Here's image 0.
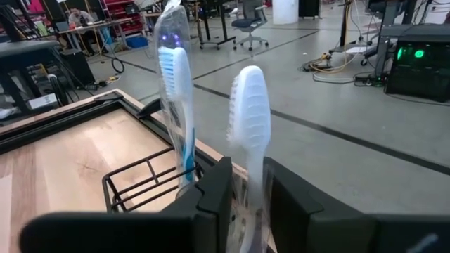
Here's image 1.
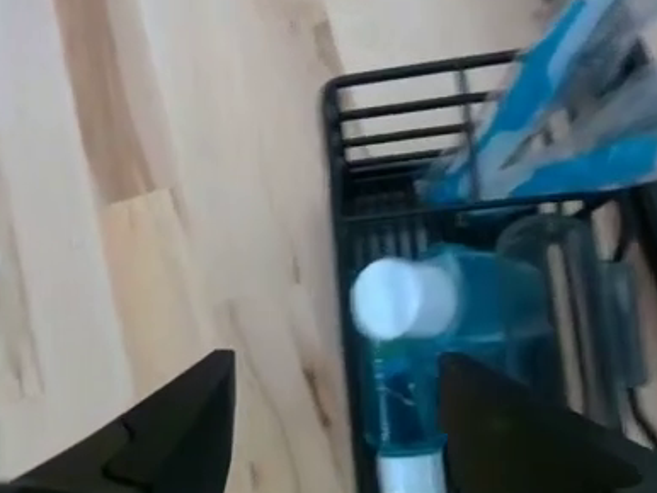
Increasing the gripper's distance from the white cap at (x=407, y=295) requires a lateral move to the left.
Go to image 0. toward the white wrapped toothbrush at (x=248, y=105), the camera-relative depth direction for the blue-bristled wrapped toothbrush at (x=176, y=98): closer
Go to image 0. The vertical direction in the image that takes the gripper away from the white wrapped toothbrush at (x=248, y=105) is down.
